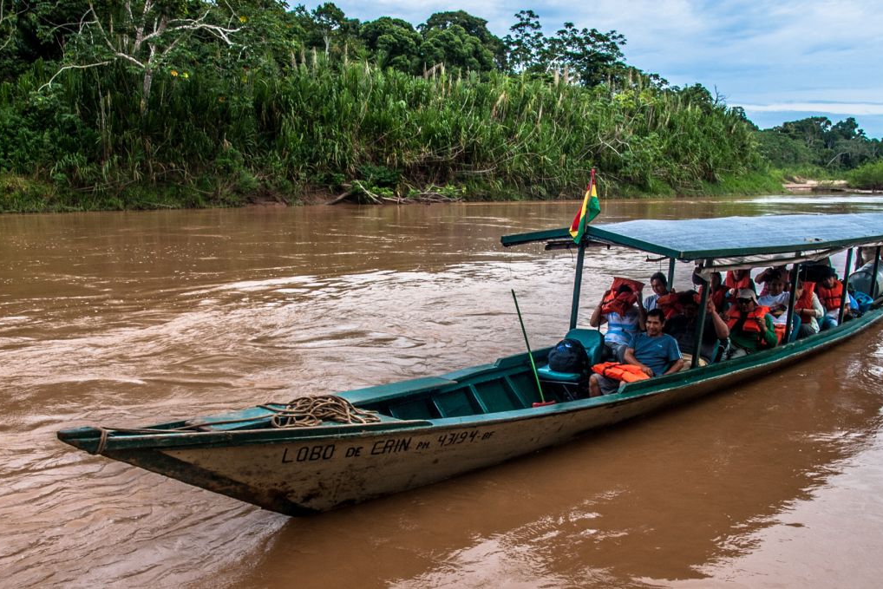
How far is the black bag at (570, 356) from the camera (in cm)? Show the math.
Edges: (547, 357), (588, 357)
Actual size ≈ 30.7 cm
Size in the image = 588 - 547 = 41 px
Focal length ≈ 740 px
Depth = focal length × actual size / size in the image = 740 × 30.7 / 41 = 554.1 cm
